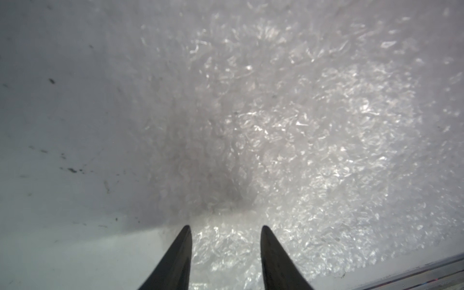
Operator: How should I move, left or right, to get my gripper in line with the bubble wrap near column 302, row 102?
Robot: right
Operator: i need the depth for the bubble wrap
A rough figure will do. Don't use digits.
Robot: three inches
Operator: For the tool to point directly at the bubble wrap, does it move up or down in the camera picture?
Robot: up
